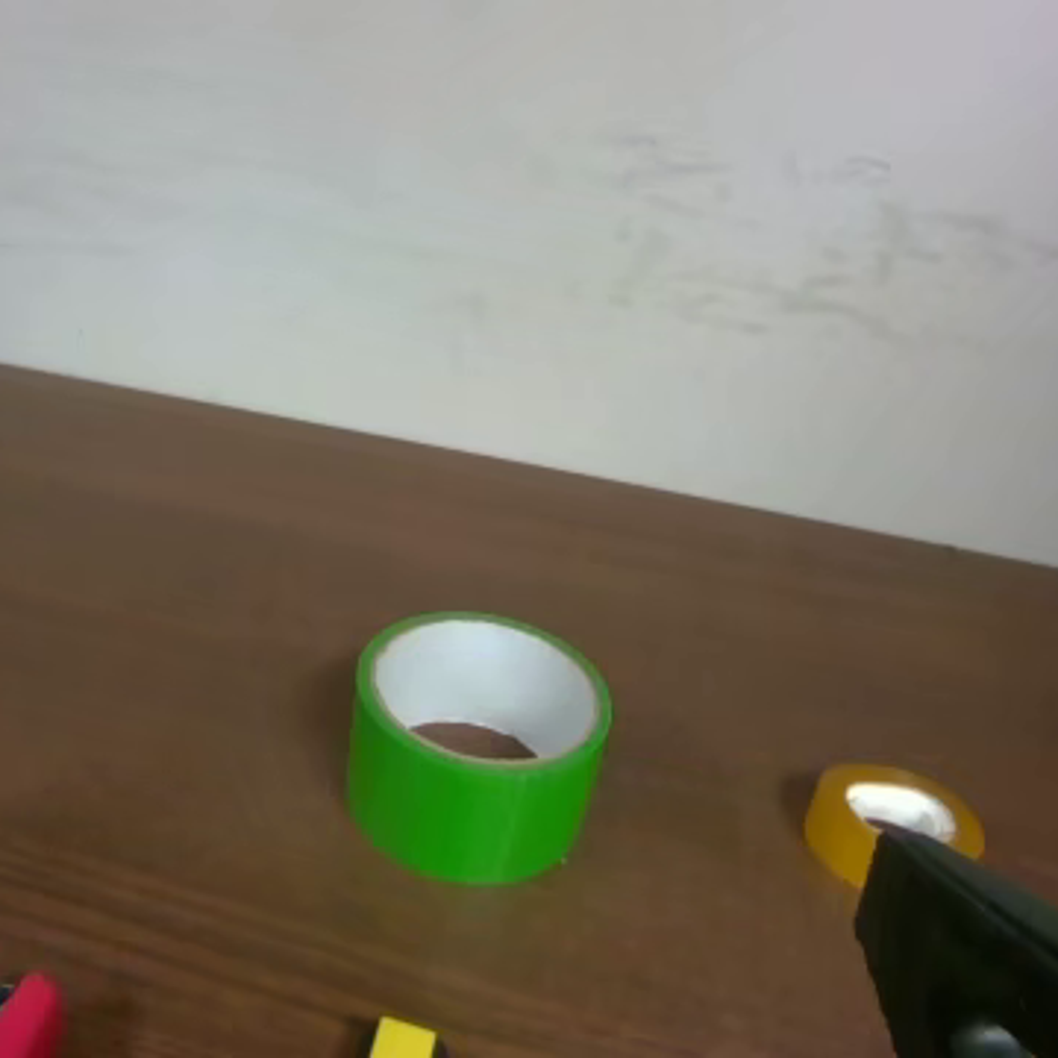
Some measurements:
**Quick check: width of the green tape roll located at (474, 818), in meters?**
0.08 m

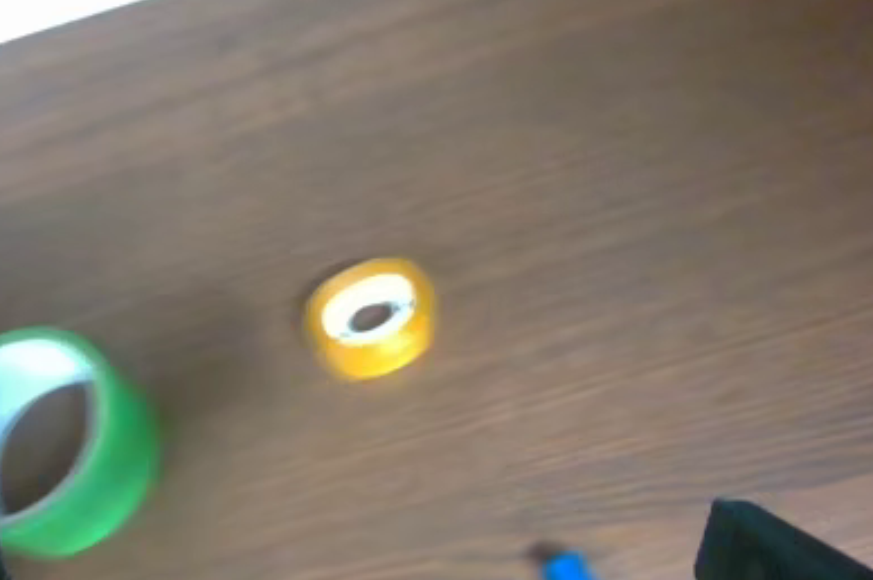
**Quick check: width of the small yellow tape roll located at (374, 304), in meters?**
0.06 m

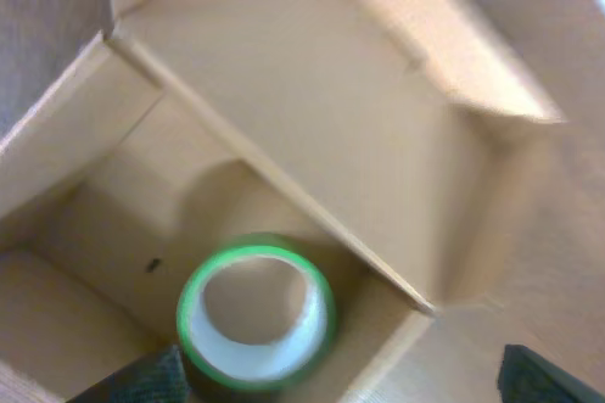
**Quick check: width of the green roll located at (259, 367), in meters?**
0.09 m

